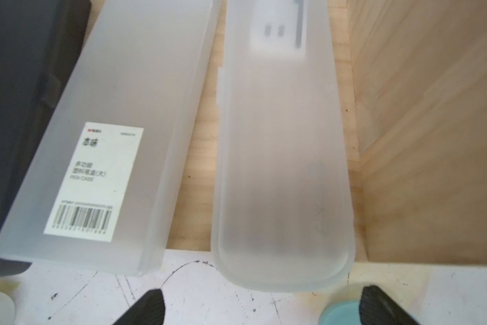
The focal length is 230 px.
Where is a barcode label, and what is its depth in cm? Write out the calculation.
Position in the image: (75, 218)
Edge pixels: (55, 215), (109, 222)
Span in pixels = √((109 − 55)² + (222 − 215)²) = 54 px
Physical span ≈ 2.6 cm
Distance from the camera = focal length × physical span ÷ span in pixels = 230 × 2.6 ÷ 54 = 11.1 cm
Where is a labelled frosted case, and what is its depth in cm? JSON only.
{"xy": [282, 232], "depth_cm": 11.6}
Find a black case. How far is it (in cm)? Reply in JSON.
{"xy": [8, 36], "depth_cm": 14.3}
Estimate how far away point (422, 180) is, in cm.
9.7
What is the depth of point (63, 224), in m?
0.11
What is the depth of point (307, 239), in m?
0.12
